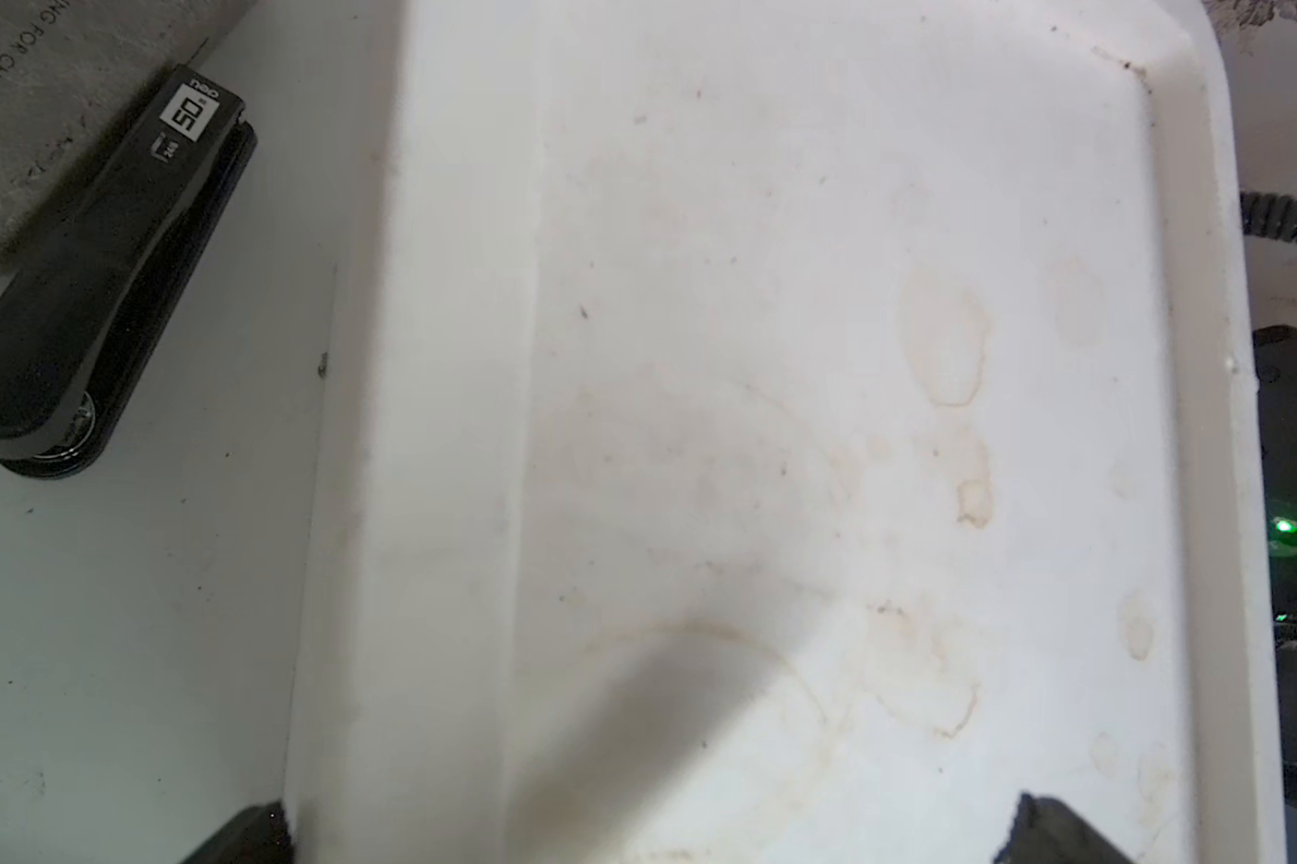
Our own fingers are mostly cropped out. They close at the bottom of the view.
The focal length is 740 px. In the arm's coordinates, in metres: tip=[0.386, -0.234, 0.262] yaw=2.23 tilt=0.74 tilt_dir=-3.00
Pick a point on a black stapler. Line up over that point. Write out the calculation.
Black stapler: pixel (111, 289)
Going straight down, the gripper lands at: (616, 804)
Offset right in the image ≈ -0.111 m
Offset up in the image ≈ 0.116 m
Image right, in the arm's axes = (cos(yaw), sin(yaw)) = (cos(2.23), sin(2.23)) = (-0.612, 0.790)
Image up, in the arm's axes = (-sin(yaw), cos(yaw)) = (-0.790, -0.612)
Move = offset right × image right + offset up × image up = -0.111 × (-0.612, 0.790) + 0.116 × (-0.790, -0.612) = (-0.024, -0.159) m
Target = tip + move = (0.386, -0.234) + (-0.024, -0.159) = (0.362, -0.393) m
Distance to move = √((-0.024)² + (-0.159)²) = 0.161 m
Lined up before moving (within 0.02 m)? 0.161 ≥ 0.02, so no
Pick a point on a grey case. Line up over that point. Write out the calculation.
Grey case: pixel (19, 49)
Going straight down, the gripper lands at: (616, 804)
Offset right in the image ≈ -0.149 m
Offset up in the image ≈ 0.199 m
Image right, in the arm's axes = (cos(yaw), sin(yaw)) = (cos(2.23), sin(2.23)) = (-0.612, 0.790)
Image up, in the arm's axes = (-sin(yaw), cos(yaw)) = (-0.790, -0.612)
Move = offset right × image right + offset up × image up = -0.149 × (-0.612, 0.790) + 0.199 × (-0.790, -0.612) = (-0.066, -0.239) m
Target = tip + move = (0.386, -0.234) + (-0.066, -0.239) = (0.320, -0.473) m
Distance to move = √((-0.066)² + (-0.239)²) = 0.248 m
Lined up before moving (within 0.02 m)? 0.248 ≥ 0.02, so no
